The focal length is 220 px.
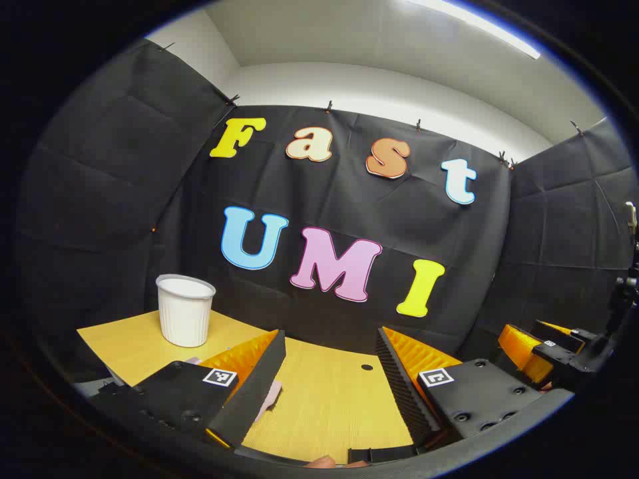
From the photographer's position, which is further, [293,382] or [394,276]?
[394,276]

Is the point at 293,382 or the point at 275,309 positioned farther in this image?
the point at 275,309

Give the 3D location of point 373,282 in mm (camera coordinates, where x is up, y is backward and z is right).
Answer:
(-221, -923, 245)

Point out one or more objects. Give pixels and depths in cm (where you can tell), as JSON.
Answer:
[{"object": "wooden desktop", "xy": [330, 405]}, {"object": "pale pink scrap", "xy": [270, 397]}, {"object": "white ribbed garbage bin", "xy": [185, 319], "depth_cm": 59.0}]

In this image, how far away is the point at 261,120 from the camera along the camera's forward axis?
103.1 centimetres

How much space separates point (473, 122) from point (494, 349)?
1510mm

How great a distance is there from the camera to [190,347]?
0.60 meters

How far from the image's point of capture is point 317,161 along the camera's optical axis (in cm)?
97.4

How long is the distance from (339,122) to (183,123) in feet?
2.94

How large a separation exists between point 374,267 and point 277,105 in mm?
1185

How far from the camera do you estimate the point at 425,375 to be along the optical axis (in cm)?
6.5

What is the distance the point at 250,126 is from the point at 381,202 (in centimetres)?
89.9

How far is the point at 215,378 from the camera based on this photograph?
0.215 feet

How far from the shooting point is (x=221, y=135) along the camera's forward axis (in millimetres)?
1052

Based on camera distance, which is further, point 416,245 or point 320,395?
point 416,245

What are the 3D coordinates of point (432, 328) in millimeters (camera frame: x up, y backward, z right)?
(-510, -870, 565)

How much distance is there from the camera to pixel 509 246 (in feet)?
2.44

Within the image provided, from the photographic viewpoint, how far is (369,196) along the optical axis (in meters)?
0.94
